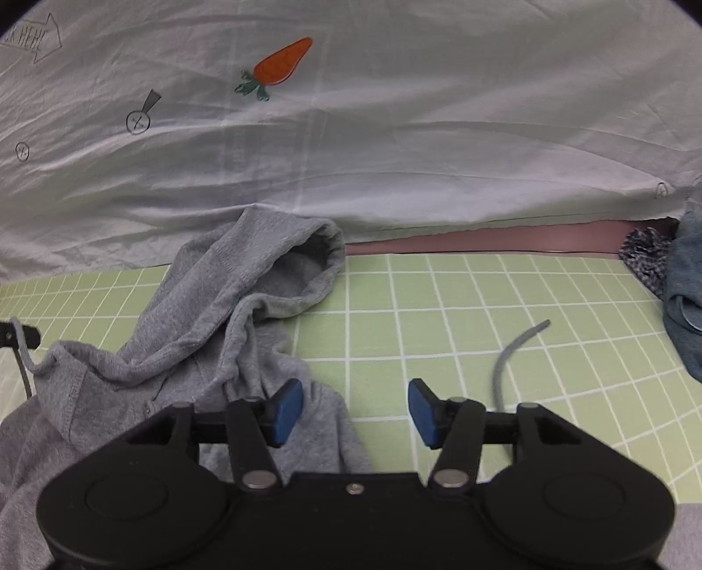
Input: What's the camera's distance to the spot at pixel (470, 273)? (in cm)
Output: approx. 29.1 centimetres
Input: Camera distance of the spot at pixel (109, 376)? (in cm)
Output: approx. 17.7 centimetres
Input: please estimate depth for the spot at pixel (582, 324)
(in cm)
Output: approx. 24.1 centimetres
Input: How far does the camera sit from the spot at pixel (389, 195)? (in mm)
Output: approx. 290 millimetres
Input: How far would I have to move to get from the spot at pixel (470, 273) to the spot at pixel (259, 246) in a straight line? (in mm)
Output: approx. 188 millimetres
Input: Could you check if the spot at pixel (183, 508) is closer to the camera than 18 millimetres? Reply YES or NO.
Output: NO
